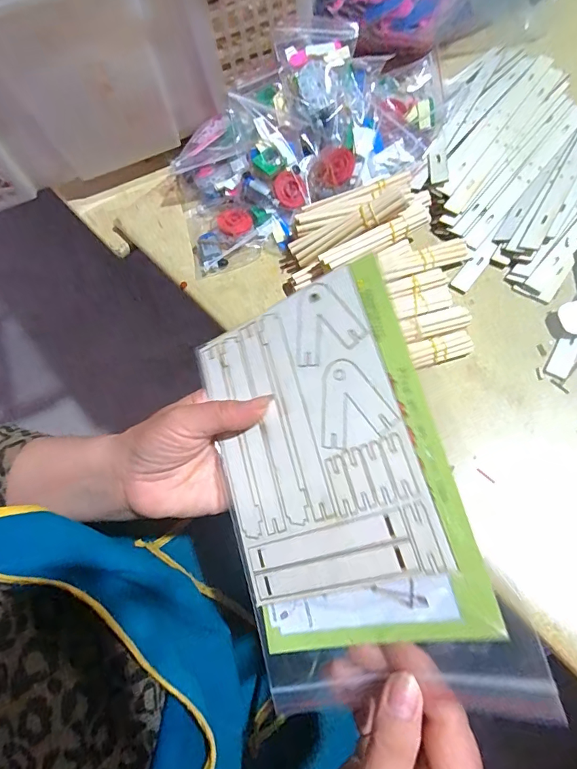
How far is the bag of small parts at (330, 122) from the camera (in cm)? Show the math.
Opposite edges: (314, 19), (327, 197)
Physical size ≈ 17.2 cm
Size in pixels = √((327 - 314)² + (197 - 19)²) = 178 px
Focal length ≈ 430 px
Distance from the camera = focal length · physical size / size in pixels = 430 · 17.2 / 178 = 41.6 cm
